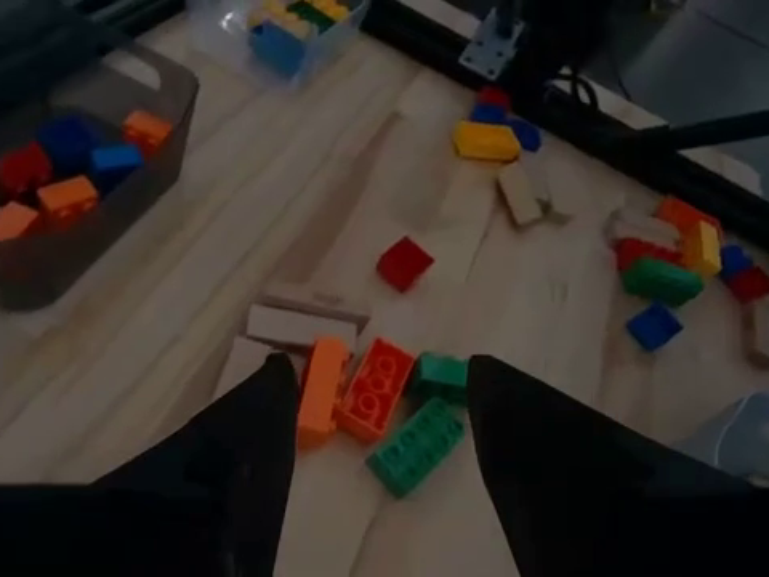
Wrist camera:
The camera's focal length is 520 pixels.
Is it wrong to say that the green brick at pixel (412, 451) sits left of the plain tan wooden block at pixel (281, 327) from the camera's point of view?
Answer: yes
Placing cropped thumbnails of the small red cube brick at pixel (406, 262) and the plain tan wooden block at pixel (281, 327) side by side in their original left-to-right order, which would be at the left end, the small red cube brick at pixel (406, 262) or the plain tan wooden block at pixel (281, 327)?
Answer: the plain tan wooden block
